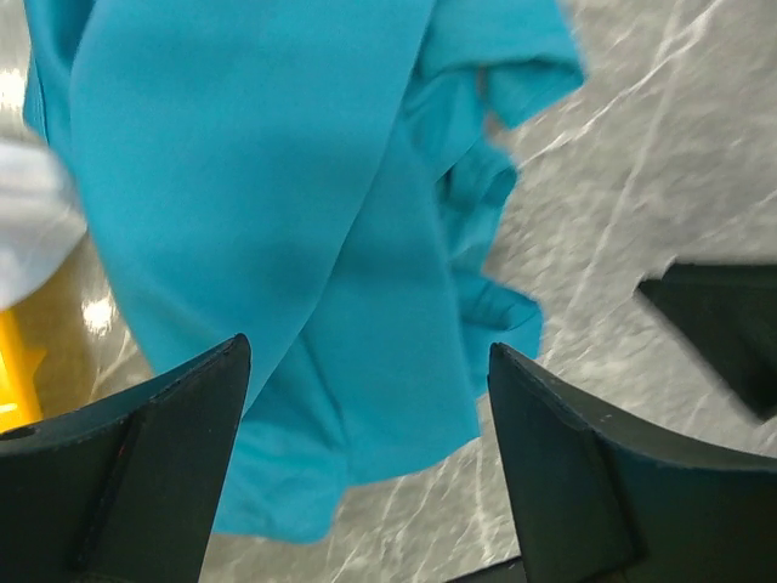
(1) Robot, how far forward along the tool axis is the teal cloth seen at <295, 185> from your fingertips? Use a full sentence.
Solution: The approach-axis offset between the TCP and the teal cloth seen at <295, 185> is 3 in.
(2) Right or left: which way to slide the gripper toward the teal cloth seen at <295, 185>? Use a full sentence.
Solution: In the photo, the teal cloth seen at <295, 185> is found to the left of the gripper.
